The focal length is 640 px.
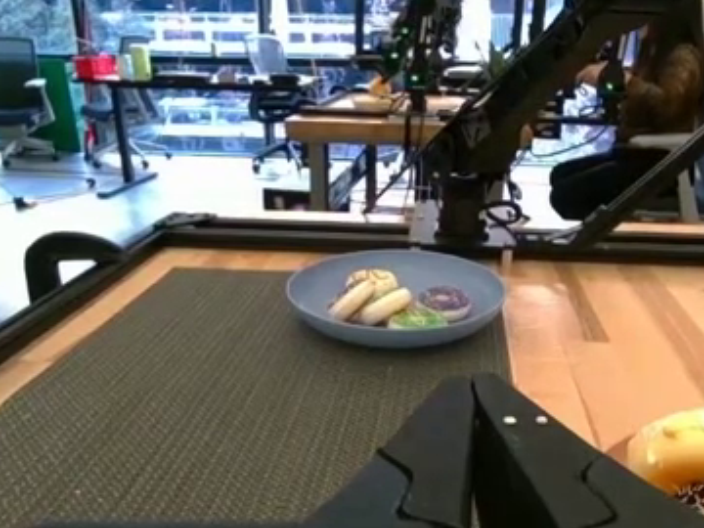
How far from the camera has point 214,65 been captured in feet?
14.77

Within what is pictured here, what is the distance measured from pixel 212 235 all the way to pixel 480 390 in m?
0.75

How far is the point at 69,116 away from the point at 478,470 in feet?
17.52

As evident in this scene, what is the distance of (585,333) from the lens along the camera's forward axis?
0.55 meters

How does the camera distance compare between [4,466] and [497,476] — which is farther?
[4,466]

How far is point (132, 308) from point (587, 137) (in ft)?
8.35

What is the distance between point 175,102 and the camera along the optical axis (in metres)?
4.69

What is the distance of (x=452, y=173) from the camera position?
2.420ft

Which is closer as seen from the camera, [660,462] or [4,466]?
[660,462]

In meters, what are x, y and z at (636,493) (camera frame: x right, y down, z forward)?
(0.029, 0.024, 0.061)

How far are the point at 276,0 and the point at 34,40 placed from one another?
1.80 m

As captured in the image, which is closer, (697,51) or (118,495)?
(118,495)

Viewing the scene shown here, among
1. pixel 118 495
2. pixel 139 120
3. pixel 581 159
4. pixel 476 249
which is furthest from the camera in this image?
pixel 139 120

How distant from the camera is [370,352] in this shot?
524mm

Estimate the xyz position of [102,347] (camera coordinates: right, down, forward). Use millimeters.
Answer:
(-204, 69, 544)

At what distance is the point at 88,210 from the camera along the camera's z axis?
13.166ft

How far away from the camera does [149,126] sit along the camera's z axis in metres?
4.78

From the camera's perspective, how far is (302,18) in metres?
4.29

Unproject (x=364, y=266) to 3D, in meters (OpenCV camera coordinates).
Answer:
(0.016, 0.004, 0.675)

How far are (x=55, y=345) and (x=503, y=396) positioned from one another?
21.03 inches

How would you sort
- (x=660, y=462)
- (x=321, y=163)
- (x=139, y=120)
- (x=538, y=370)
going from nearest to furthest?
(x=660, y=462)
(x=538, y=370)
(x=321, y=163)
(x=139, y=120)

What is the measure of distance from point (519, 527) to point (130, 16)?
16.382 ft

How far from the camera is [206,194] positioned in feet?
13.85
